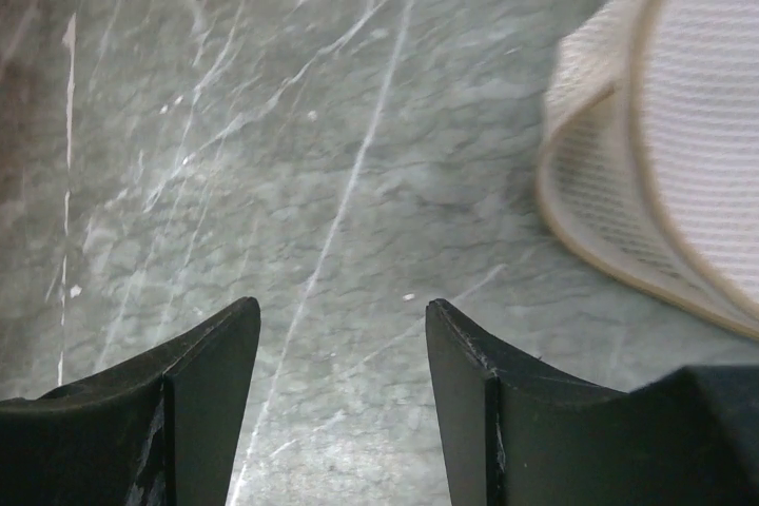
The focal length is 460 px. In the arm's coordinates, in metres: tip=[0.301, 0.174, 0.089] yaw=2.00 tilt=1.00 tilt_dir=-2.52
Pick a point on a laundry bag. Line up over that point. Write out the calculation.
Laundry bag: pixel (706, 158)
Spot straight below the gripper: (395, 305)
Error right in the image ≈ 0.130 m
Error up in the image ≈ 0.057 m
Image right, in the arm's axes = (cos(yaw), sin(yaw)) = (cos(2.00), sin(2.00)) = (-0.416, 0.909)
Image up, in the arm's axes = (-sin(yaw), cos(yaw)) = (-0.909, -0.416)
Move = error right × image right + error up × image up = 0.130 × (-0.416, 0.909) + 0.057 × (-0.909, -0.416) = (-0.106, 0.094) m
Target = tip + move = (0.301, 0.174) + (-0.106, 0.094) = (0.195, 0.268) m
Distance to move = √((-0.106)² + 0.094²) = 0.142 m
Lined up before the move (within 0.02 m)? 0.142 ≥ 0.02, so no
